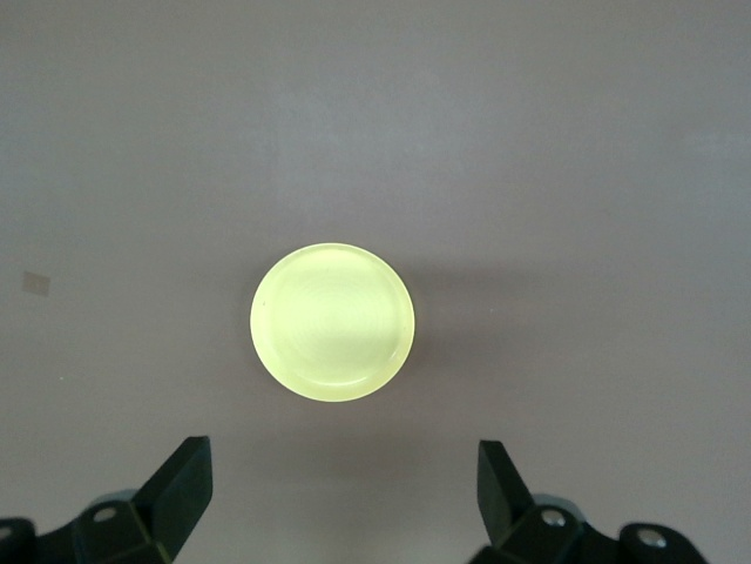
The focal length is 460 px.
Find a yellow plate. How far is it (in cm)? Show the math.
Position in the image: (332, 321)
Edge pixels: (250, 322), (414, 322)
Apparent span = 414 - 250 = 164 px
True span ≈ 18.7 cm
Distance = focal length × true span / apparent span = 460 × 18.7 / 164 = 52.5 cm
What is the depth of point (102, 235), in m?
0.51
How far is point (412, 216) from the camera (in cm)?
50.8
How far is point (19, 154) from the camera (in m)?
0.49
